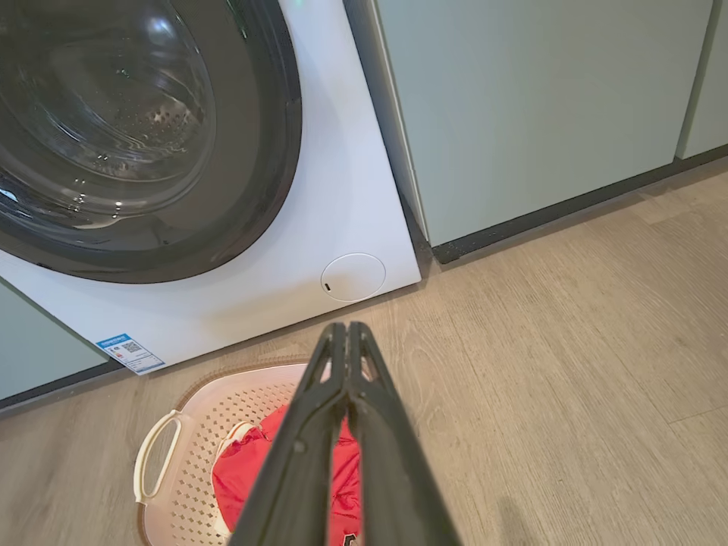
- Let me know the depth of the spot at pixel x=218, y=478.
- 48.7cm
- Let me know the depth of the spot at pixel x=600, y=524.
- 40.0cm
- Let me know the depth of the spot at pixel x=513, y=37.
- 44.9cm
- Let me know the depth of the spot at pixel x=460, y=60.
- 45.4cm
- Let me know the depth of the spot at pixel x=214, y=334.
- 68.5cm
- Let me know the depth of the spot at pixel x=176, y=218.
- 49.3cm
